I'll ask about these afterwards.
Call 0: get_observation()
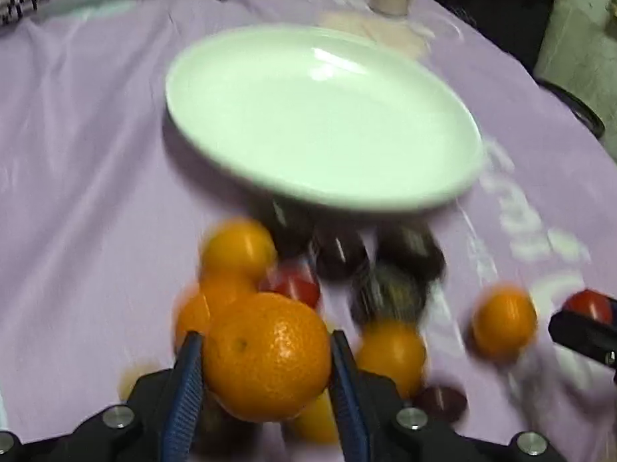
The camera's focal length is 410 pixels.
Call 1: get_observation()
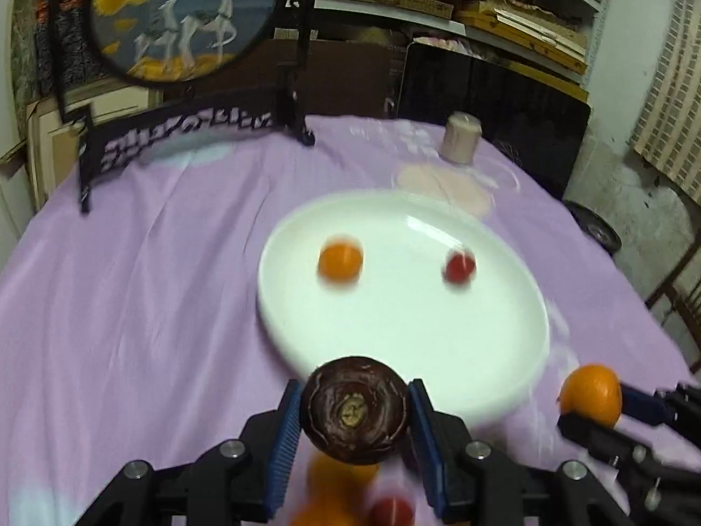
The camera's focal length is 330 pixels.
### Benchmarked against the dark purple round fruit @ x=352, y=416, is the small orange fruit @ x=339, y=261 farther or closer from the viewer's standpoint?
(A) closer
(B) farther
(B) farther

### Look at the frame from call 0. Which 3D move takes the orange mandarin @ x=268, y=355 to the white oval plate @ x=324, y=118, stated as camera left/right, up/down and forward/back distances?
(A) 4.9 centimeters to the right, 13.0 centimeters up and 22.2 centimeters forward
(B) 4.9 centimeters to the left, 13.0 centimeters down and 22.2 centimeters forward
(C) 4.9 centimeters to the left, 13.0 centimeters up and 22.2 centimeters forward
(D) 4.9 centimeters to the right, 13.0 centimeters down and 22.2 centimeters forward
(A) 4.9 centimeters to the right, 13.0 centimeters up and 22.2 centimeters forward

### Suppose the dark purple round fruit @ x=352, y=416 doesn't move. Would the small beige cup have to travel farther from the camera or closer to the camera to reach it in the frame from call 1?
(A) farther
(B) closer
(B) closer

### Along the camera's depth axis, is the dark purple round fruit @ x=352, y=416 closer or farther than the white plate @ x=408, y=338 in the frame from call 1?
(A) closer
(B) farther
(A) closer

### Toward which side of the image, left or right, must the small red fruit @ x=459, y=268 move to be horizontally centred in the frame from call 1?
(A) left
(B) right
(A) left

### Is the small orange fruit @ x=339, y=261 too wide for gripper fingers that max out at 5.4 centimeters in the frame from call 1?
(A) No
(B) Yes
(A) No

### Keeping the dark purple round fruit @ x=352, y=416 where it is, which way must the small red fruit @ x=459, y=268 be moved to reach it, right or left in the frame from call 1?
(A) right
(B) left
(B) left

